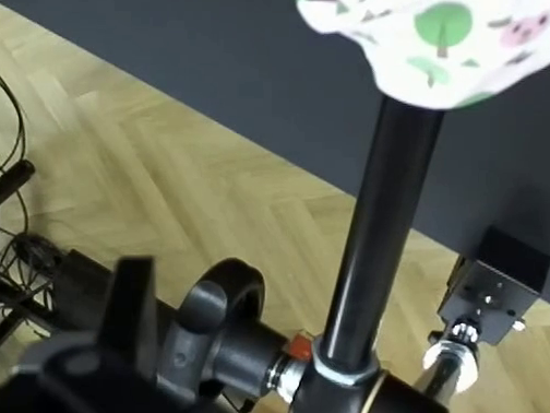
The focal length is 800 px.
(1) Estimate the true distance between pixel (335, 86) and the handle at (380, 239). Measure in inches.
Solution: around 10.4in
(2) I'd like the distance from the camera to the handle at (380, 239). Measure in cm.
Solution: around 27.9cm
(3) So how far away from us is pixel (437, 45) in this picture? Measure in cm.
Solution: around 18.7cm
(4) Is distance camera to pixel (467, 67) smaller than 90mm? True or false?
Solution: false
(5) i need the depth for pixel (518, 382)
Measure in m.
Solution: around 1.770m
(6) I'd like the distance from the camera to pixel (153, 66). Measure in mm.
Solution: around 586mm
